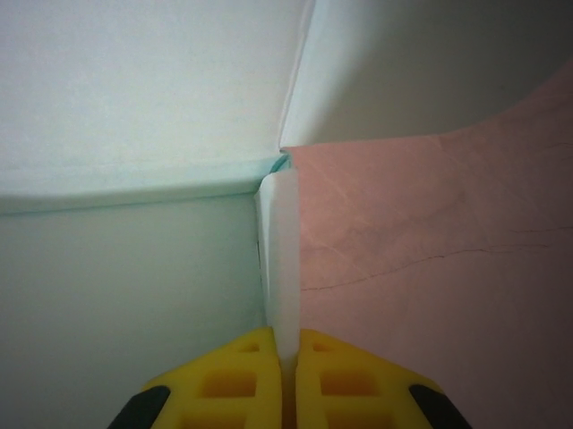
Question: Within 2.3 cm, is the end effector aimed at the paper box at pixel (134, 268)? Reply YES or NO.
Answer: NO

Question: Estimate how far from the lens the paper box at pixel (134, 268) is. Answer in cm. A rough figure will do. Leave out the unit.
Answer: 10

